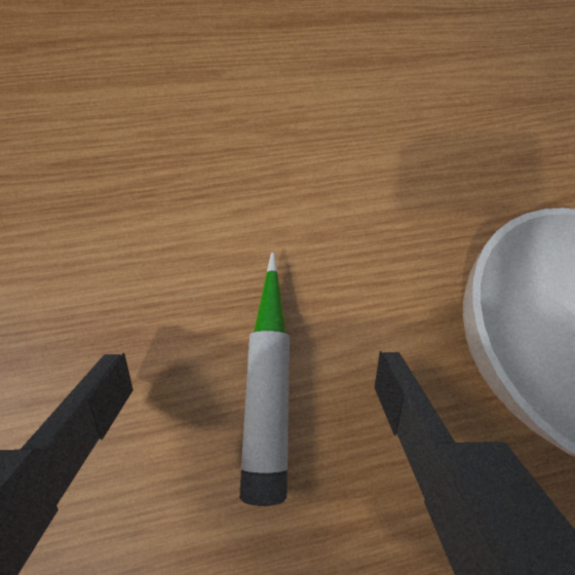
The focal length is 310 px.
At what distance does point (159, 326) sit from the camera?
14.6 centimetres

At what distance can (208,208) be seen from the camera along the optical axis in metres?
0.172

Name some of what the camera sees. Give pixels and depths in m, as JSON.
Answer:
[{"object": "bowl", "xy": [528, 320], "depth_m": 0.153}, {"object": "marker", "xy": [267, 401], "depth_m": 0.120}]

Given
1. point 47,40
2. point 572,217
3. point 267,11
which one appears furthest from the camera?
point 267,11

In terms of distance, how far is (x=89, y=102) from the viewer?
0.643 ft

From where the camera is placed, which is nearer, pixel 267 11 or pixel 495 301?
pixel 495 301

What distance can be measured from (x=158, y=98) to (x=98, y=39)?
2.93 inches

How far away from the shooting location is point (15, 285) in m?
0.150

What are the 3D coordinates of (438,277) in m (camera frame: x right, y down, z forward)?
(0.080, -0.005, 0.164)

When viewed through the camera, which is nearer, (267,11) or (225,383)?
(225,383)

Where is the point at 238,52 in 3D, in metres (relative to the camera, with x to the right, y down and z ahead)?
(-0.035, -0.168, 0.221)

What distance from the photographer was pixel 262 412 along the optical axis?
0.119 meters

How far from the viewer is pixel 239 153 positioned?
0.187 meters

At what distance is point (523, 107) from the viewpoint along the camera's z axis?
0.216 m

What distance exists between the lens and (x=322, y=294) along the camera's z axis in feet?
0.514

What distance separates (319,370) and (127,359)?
0.088 m

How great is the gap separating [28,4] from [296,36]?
0.653 feet

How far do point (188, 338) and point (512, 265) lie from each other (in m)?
0.162
